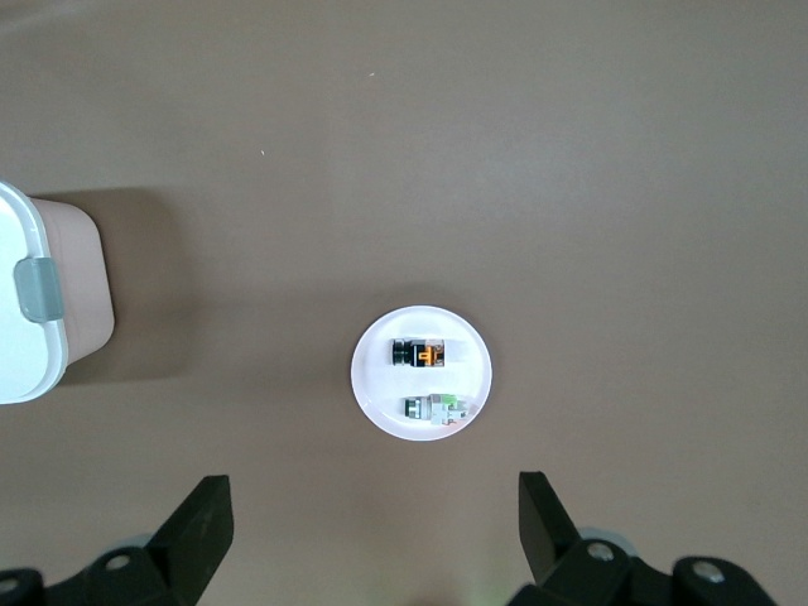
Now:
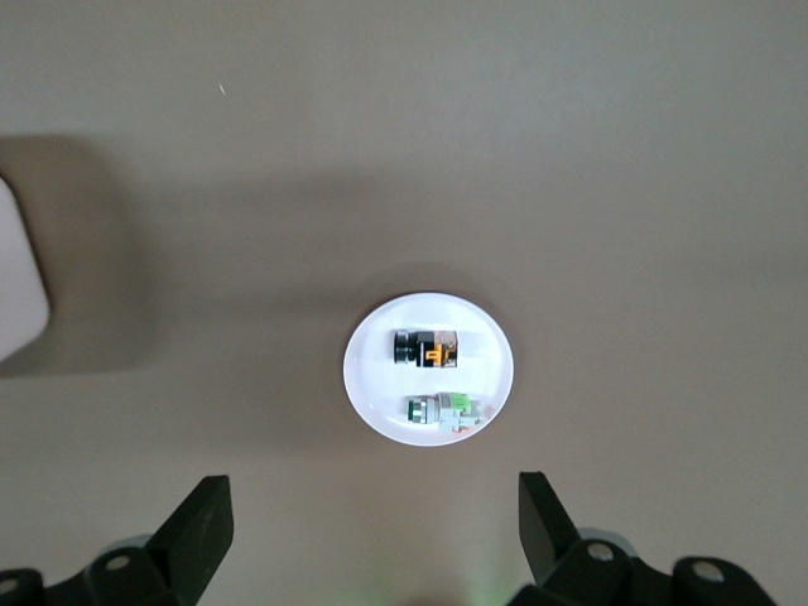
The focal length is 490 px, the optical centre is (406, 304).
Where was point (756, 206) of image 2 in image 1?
[676, 232]
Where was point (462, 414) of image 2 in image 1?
[450, 408]
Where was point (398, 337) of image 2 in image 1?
[395, 343]
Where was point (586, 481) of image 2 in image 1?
[563, 476]
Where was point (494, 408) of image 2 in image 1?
[477, 406]
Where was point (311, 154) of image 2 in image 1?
[327, 199]
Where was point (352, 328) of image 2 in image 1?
[358, 337]
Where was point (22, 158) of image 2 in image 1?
[108, 206]
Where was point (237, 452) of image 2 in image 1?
[259, 451]
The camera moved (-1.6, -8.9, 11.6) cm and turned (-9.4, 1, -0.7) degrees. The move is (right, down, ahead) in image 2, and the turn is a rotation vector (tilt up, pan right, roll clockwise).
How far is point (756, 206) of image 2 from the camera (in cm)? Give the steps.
In image 1: (676, 232)
Lens distortion: small
Without the rotation = (676, 232) rotated by (9.4, -1, 0.7) degrees = (676, 152)
Disparity in x = 676 − 756 = -80 px
Pixels from centre = 676 − 406 = 270 px
Depth = (focal length × move right − pixels from centre × move ahead) / disparity = (490 × (-1.6) − 270 × 11.6) / (-80) = (-784 − 3132) / (-80) = -3916 / (-80) = 49.0 cm
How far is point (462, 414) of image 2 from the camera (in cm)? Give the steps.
In image 1: (450, 408)
Lens distortion: small
Without the rotation = (450, 408) rotated by (9.4, -1, 0.7) degrees = (440, 326)
Disparity in y = 326 − 414 = -88 px
Pixels from centre = 326 − 304 = 22 px
Depth = (focal length × move down − pixels from centre × move ahead) / disparity = (490 × (-8.9) − 22 × 11.6) / (-88) = (-4361 − 255.2) / (-88) = -4616.2 / (-88) = 52.5 cm
